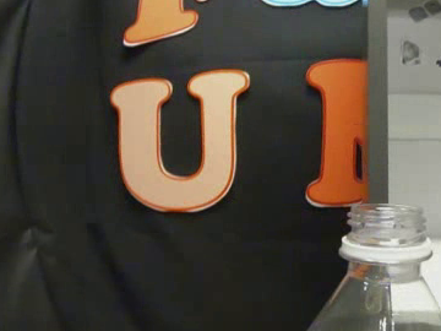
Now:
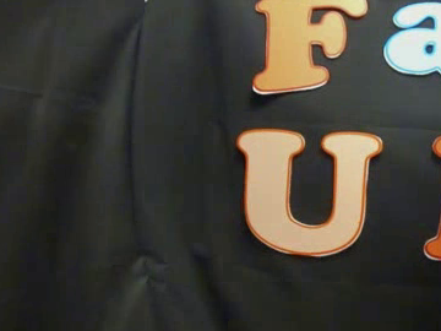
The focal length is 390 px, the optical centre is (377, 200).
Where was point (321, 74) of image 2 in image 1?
[190, 17]
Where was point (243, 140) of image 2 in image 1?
[115, 95]
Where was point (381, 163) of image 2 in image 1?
[251, 101]
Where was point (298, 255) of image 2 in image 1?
[173, 212]
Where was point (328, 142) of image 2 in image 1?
[194, 85]
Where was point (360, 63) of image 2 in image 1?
[232, 2]
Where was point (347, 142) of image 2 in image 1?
[212, 82]
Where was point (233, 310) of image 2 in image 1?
[125, 281]
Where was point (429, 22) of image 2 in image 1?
out of view
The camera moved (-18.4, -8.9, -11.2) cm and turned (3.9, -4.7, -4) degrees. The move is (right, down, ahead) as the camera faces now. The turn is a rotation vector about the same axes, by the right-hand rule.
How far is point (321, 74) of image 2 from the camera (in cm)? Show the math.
In image 1: (190, 17)
Lens distortion: too large to triangulate
Depth by eye ≈ 86.2 cm
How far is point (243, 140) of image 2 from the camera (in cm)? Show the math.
In image 1: (115, 95)
Lens distortion: too large to triangulate
Depth by eye ≈ 87.0 cm
